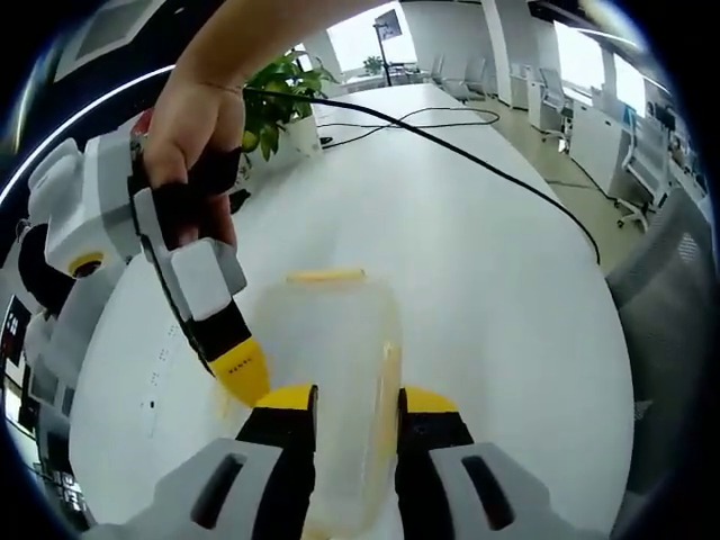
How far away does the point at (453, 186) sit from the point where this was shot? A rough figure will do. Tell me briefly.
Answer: Approximately 32 centimetres.
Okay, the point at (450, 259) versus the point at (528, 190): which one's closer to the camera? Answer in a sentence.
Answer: That would be the point at (450, 259).
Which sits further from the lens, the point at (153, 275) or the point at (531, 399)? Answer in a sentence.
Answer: The point at (153, 275) is more distant.
